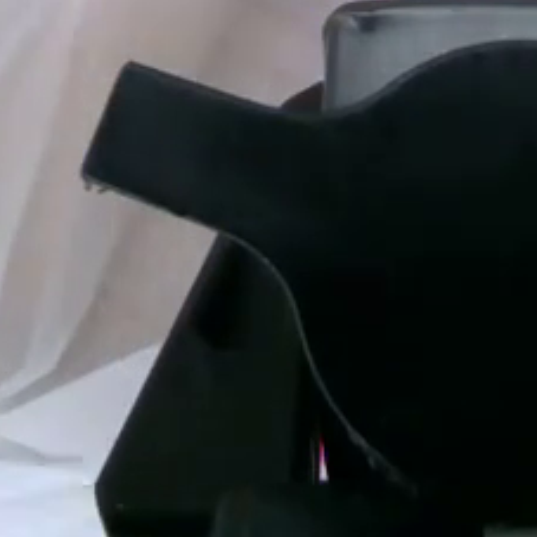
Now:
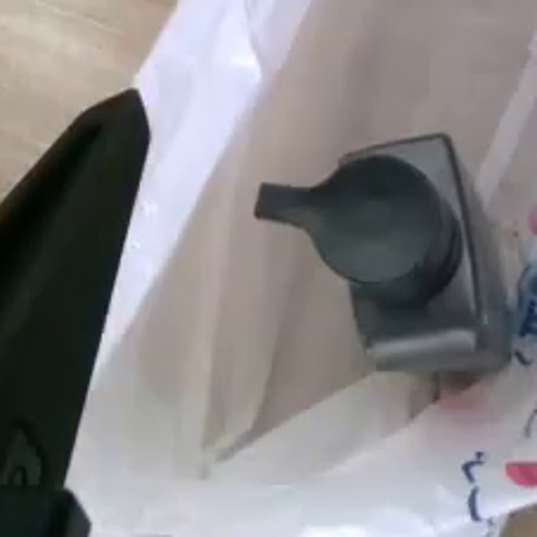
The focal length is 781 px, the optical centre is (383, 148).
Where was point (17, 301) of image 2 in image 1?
on the gripper
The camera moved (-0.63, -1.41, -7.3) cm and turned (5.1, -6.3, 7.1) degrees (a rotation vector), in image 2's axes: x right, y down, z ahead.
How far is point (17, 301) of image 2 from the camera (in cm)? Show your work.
Same point in image 1: it moves with the camera, so can't triangulate
Depth ≈ 8.1 cm
